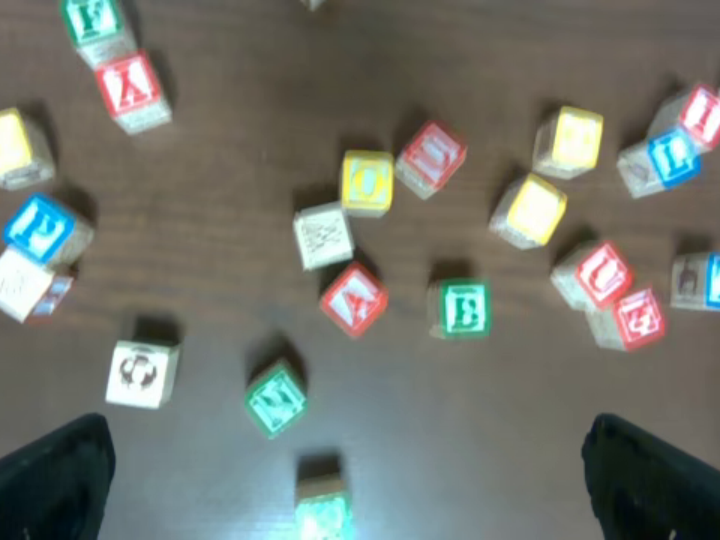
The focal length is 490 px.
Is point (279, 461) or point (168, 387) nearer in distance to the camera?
point (168, 387)

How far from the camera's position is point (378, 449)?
314 millimetres

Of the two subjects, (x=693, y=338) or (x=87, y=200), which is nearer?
(x=87, y=200)

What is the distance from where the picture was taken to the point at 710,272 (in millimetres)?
317

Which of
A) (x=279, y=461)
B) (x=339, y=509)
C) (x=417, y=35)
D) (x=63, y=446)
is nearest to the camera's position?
(x=63, y=446)

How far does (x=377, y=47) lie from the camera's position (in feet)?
1.078

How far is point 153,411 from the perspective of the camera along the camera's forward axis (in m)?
0.296

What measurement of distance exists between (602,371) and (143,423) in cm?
30.3

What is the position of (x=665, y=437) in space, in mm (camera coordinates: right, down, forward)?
(211, 116, 341)

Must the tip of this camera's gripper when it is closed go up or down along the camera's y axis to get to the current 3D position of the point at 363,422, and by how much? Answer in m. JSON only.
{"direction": "down", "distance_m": 0.064}

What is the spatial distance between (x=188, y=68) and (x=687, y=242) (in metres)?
0.364

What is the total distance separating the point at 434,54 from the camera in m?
0.334

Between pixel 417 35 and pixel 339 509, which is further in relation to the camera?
pixel 417 35

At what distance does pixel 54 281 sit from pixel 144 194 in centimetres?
7.4

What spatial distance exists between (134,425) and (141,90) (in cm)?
20.0

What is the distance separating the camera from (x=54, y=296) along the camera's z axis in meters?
0.280

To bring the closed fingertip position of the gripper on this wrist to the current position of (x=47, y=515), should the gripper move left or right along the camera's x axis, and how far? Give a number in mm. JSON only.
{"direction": "left", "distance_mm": 49}

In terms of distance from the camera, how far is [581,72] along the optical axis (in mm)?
348

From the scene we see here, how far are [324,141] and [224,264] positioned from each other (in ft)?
0.339

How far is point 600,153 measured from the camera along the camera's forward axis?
0.346 m

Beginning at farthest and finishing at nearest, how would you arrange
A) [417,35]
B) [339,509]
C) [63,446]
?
[417,35] → [339,509] → [63,446]

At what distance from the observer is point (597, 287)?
1.003 ft

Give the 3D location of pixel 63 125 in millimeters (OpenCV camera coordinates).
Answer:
(-187, -91, 299)

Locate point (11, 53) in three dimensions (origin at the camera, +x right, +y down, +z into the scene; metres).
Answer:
(-0.220, -0.137, 0.297)

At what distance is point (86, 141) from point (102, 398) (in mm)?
160

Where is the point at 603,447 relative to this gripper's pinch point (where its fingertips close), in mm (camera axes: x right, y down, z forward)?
(47, -2, -8)

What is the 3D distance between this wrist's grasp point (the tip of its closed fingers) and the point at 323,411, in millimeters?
223
